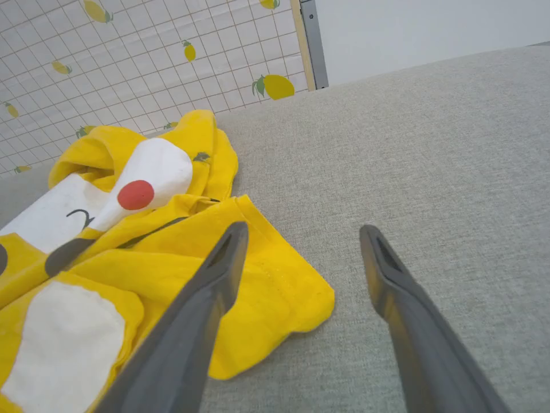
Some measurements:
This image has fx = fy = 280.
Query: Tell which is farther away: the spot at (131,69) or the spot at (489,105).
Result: spot at (131,69)
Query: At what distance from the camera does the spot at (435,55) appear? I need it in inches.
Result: 34.9
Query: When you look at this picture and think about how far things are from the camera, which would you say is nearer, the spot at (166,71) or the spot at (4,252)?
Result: spot at (4,252)
